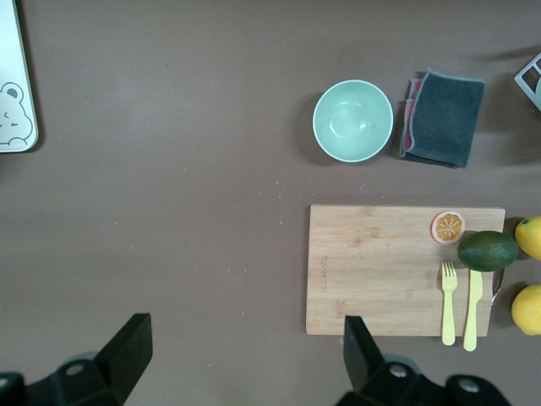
what depth is the surface at column 180, row 205 at
56.8 centimetres

what depth is the surface at column 34, row 302 at
60.5 centimetres

what depth is the surface at column 406, row 233 at
55.3 centimetres

what depth is the surface at column 29, row 343 at
62.0 centimetres

what depth is the surface at column 374, row 54 at
51.8 centimetres

what depth is the surface at column 35, row 159 at
55.8 centimetres

